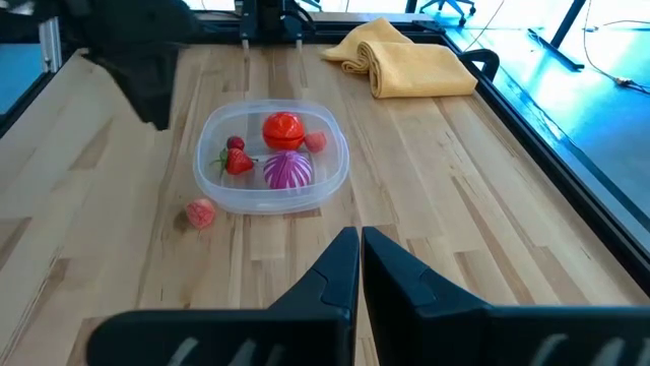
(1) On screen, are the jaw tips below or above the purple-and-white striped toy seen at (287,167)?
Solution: Below.
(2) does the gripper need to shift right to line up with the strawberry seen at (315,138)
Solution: No.
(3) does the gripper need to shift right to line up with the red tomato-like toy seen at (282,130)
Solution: No.
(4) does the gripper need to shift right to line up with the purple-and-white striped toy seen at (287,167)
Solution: No.
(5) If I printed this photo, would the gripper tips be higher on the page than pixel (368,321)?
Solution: Yes.
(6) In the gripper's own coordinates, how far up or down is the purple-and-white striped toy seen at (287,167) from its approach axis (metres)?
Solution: 0.061 m down.
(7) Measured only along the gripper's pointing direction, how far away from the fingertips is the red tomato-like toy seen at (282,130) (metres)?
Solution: 0.317 m.
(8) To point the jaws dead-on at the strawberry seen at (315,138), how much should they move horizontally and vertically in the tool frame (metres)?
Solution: 0.033 m left, 0.044 m down.
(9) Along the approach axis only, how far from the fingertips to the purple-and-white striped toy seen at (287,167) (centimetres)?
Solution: 27.2 cm.
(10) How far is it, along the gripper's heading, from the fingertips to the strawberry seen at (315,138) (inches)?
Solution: 13.7 in.
